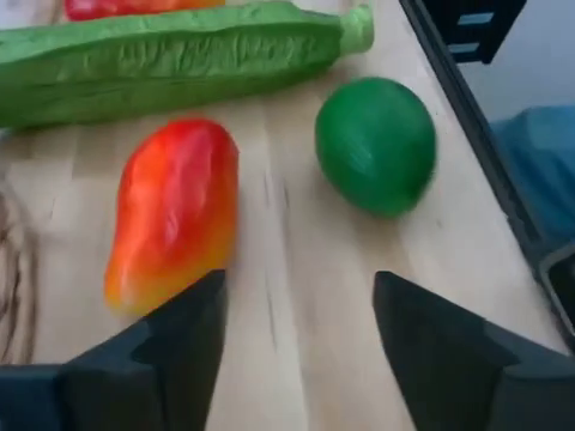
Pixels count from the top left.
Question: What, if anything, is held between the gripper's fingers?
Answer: The gripper isn't holding anything; its fingers are open and empty.

Question: What's the camera depth reading for the red-orange fruit at pixel column 174, row 208?
Answer: 18.1 centimeters

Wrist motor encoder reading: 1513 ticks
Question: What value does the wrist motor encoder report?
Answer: 1513 ticks

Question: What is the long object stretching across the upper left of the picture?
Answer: It is a long green vegetable that looks like a cucumber or zucchini.

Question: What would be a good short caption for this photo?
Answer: A robot gripper hovers over a wooden surface with toy-like produce on it.

